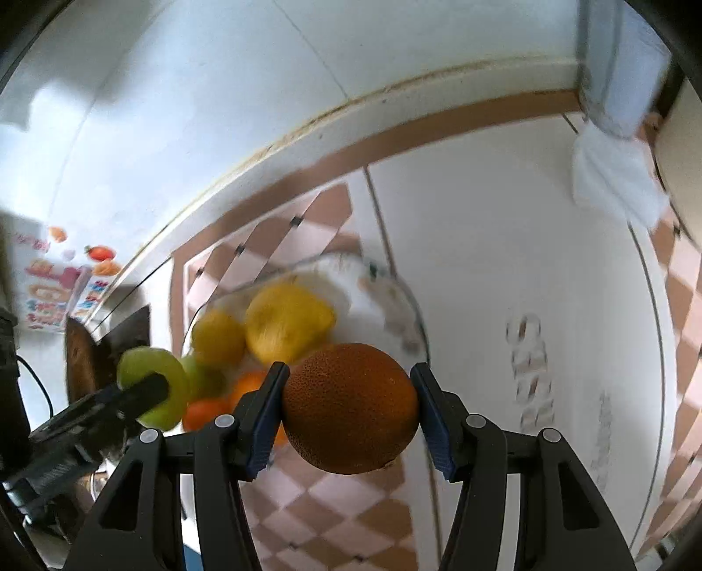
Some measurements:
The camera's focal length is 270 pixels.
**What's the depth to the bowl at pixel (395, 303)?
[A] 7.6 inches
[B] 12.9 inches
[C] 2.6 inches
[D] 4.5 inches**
A

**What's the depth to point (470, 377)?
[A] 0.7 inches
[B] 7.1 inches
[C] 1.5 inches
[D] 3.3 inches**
B

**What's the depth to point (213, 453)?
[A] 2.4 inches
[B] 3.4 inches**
A

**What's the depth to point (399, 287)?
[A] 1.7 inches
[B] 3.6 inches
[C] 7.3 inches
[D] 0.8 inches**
C

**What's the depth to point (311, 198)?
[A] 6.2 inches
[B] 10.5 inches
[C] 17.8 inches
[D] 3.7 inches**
B

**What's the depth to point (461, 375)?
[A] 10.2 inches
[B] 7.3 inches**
B

